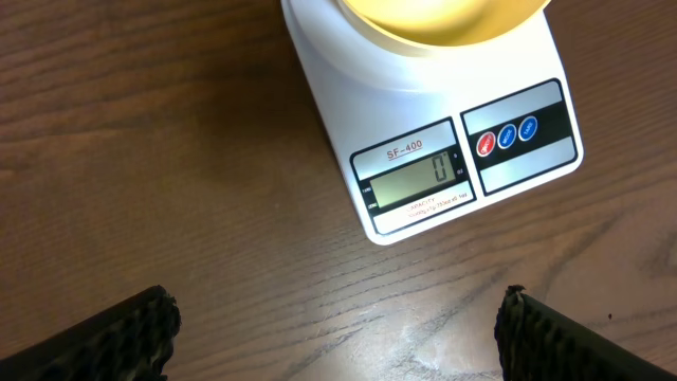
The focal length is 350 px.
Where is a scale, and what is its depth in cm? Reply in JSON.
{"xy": [339, 95], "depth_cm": 20.3}
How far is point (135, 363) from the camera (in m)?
0.082
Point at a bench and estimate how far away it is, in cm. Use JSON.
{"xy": [159, 159], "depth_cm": 22.1}
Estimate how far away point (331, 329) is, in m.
0.230
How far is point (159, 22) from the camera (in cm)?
22.0
